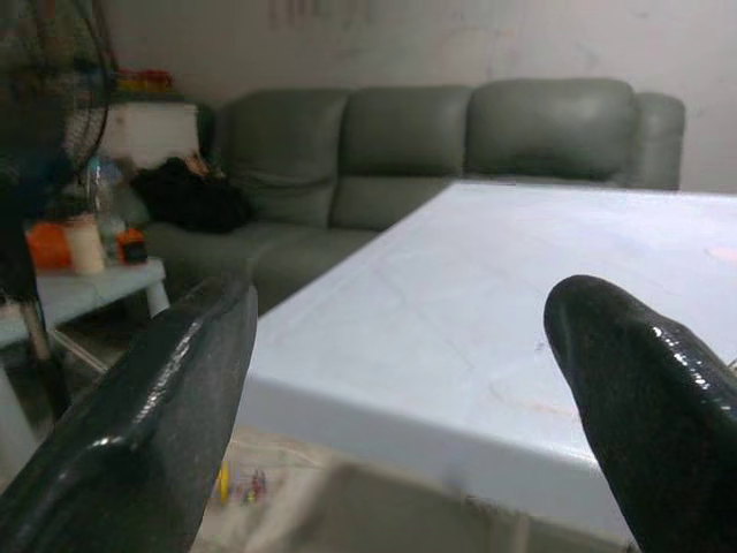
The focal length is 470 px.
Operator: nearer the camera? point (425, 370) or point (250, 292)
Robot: point (250, 292)
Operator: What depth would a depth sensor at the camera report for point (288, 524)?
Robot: 101.2 cm
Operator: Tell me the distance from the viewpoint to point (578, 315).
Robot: 8.8 cm
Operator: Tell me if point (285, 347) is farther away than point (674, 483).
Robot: yes
